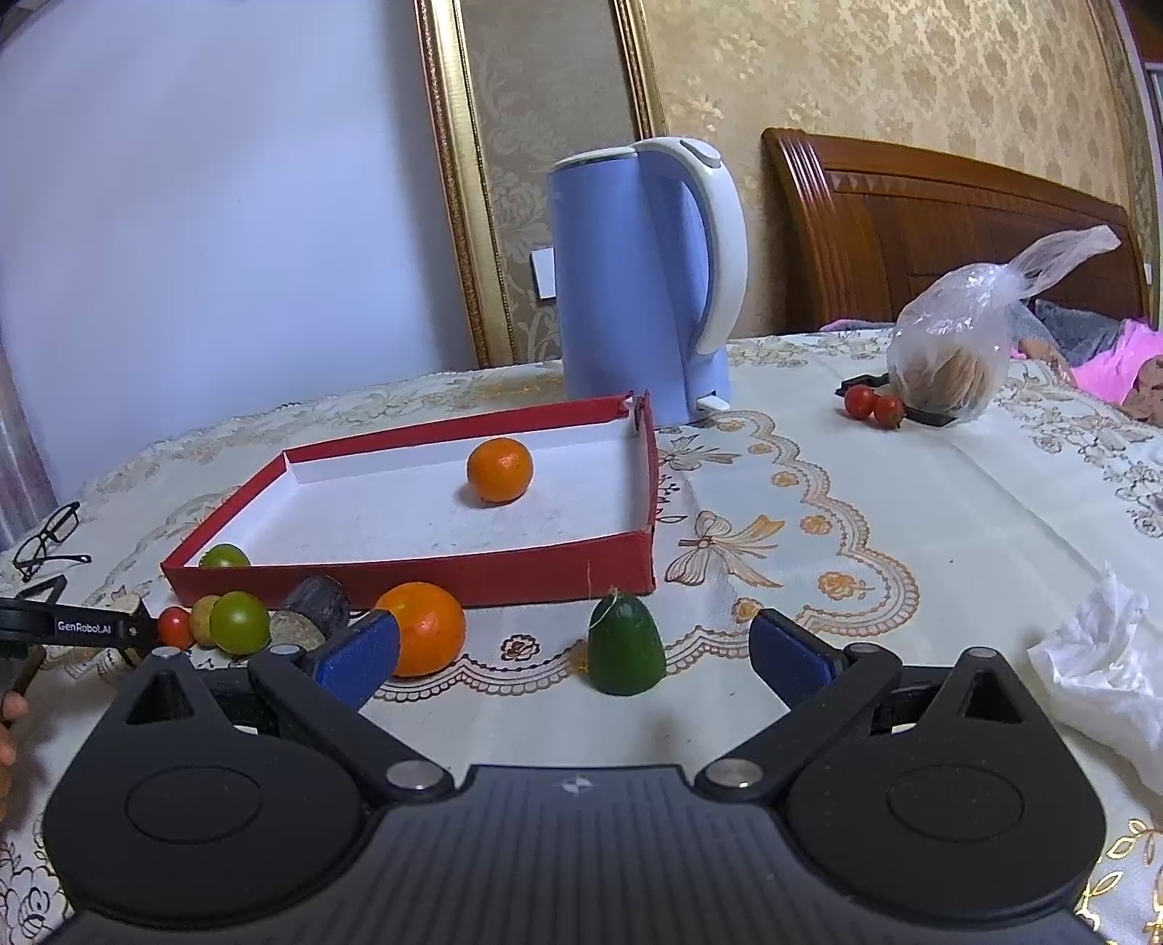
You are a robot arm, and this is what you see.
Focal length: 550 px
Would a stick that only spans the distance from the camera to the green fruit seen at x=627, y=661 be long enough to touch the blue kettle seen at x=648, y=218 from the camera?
no
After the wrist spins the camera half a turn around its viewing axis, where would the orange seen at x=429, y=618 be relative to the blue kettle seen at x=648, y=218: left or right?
right
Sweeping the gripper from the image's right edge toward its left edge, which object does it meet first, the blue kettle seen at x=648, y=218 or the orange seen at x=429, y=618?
the blue kettle
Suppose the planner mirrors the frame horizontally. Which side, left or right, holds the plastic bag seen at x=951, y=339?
left
